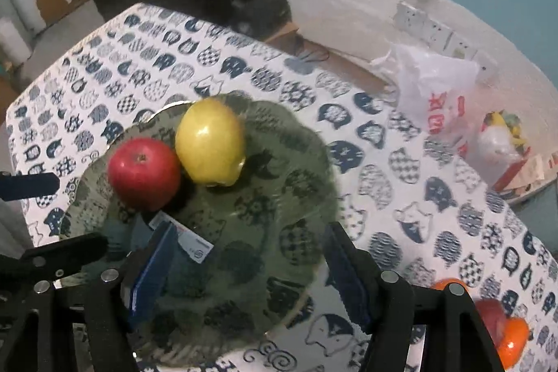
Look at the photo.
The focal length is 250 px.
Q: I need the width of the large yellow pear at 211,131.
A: About 6.2 centimetres.
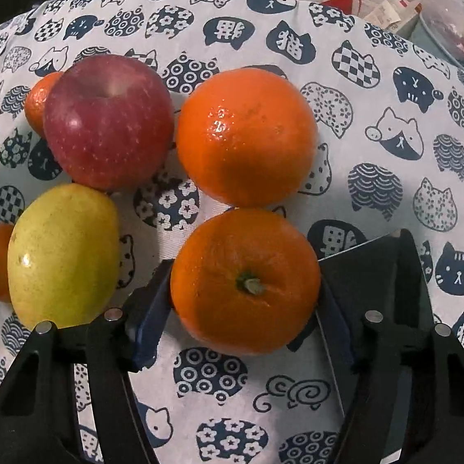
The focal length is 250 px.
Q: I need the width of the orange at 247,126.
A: About 6.1 centimetres.
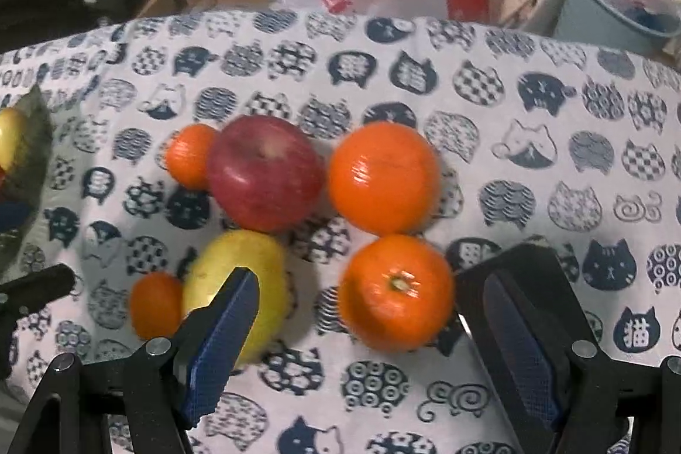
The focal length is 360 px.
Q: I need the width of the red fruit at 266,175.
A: About 6.3 centimetres.
